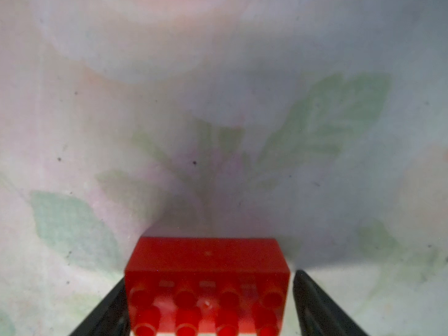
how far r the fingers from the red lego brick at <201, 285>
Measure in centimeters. 2.0 centimeters
